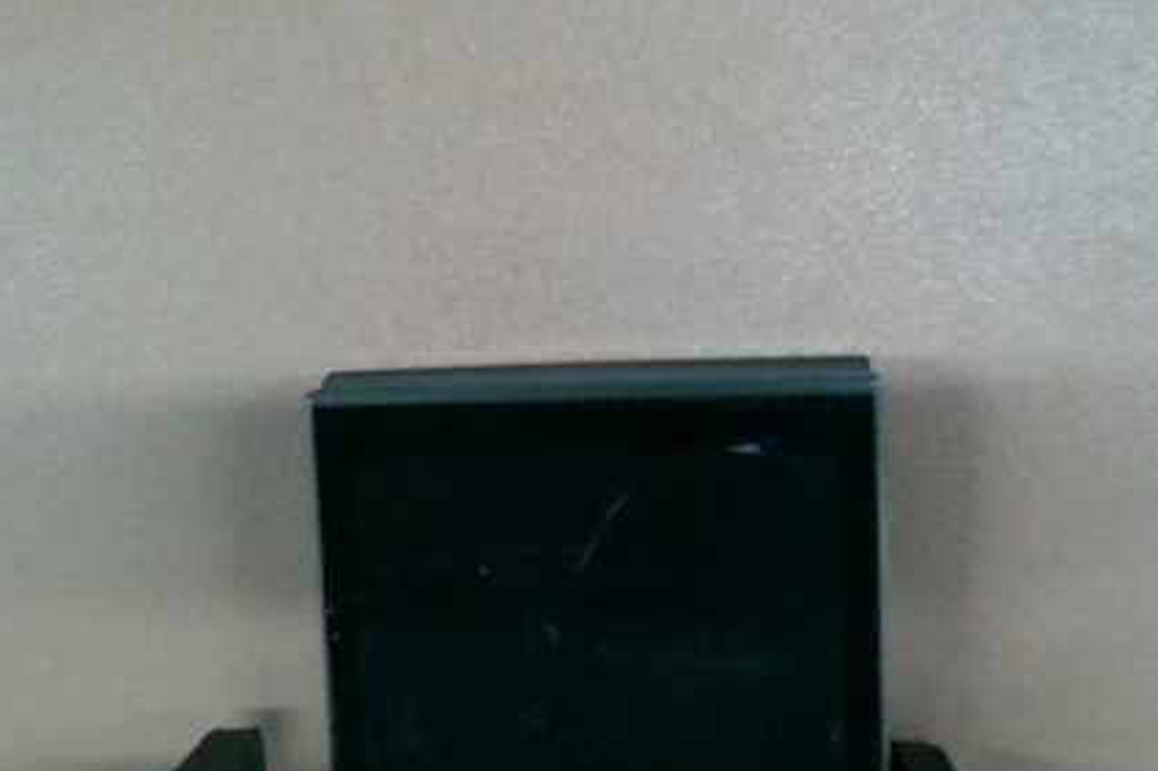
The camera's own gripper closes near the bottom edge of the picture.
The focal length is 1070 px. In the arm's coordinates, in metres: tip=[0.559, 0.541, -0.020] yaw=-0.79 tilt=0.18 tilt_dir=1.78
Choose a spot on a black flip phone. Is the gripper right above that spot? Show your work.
Black flip phone: at (599, 670)
Where the gripper would land: (587, 758)
Gap right in the image ≈ 0.008 m
Gap up in the image ≈ 0.023 m
Image right, in the arm's axes = (cos(yaw), sin(yaw)) = (cos(-0.79), sin(-0.79)) = (0.704, -0.710)
Image up, in the arm's axes = (-sin(yaw), cos(yaw)) = (0.710, 0.704)
Move = gap right × image right + gap up × image up = 0.008 × (0.704, -0.710) + 0.023 × (0.710, 0.704) = (0.022, 0.011) m
Target = tip + move = (0.559, 0.541) + (0.022, 0.011) = (0.581, 0.552) m
Distance to move = √(0.022² + 0.011²) = 0.025 m
Lined up (within 0.02 m)? 0.025 ≥ 0.02, so no
